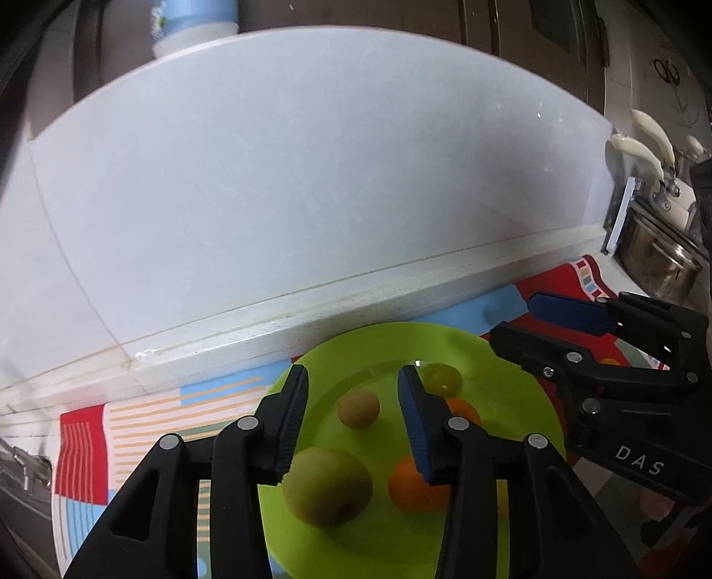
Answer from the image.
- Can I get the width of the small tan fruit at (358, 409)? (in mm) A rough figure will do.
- approx. 27 mm
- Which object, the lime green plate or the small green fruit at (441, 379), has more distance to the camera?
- the lime green plate
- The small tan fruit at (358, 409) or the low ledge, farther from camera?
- the low ledge
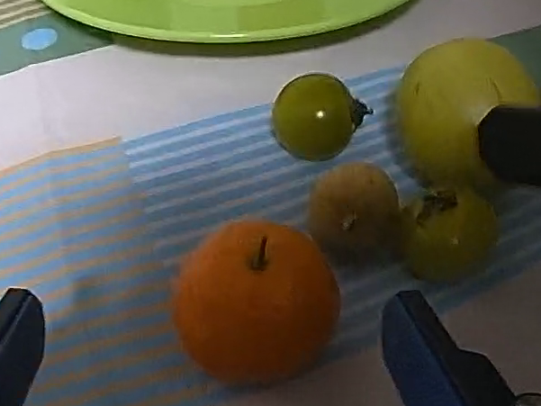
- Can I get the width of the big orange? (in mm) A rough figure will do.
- approx. 39 mm
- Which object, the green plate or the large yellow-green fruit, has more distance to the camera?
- the green plate
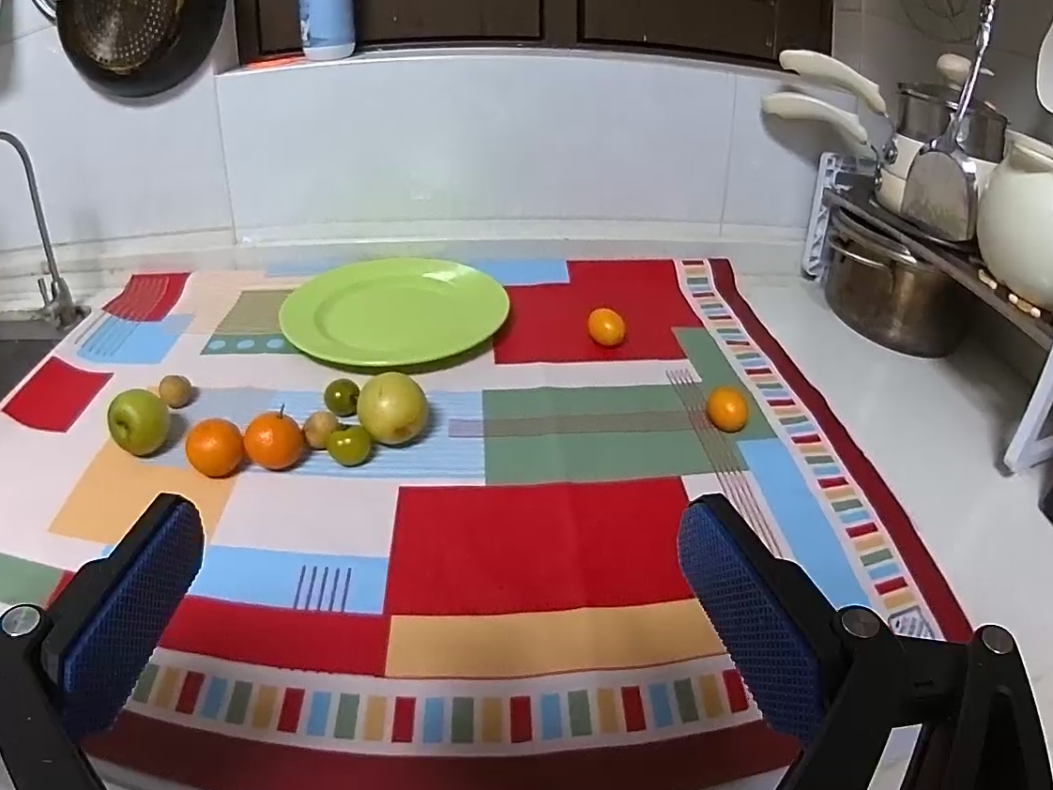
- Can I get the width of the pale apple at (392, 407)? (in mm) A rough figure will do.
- approx. 49 mm
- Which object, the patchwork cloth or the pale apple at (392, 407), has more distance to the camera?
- the pale apple
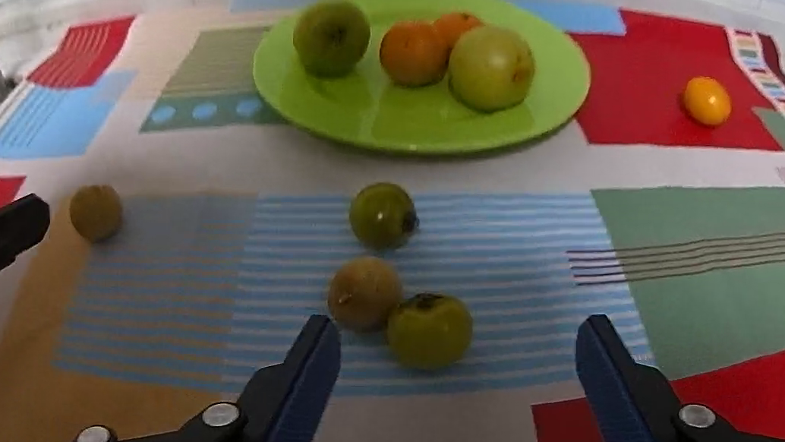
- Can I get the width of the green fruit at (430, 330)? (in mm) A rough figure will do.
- approx. 30 mm
